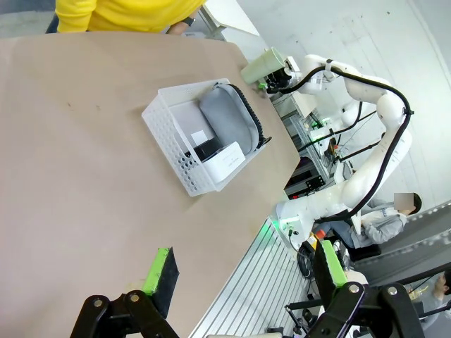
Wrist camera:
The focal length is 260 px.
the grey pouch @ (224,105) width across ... 0.107 m
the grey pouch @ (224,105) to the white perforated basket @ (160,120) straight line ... 0.206 m
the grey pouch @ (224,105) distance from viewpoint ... 0.610 m
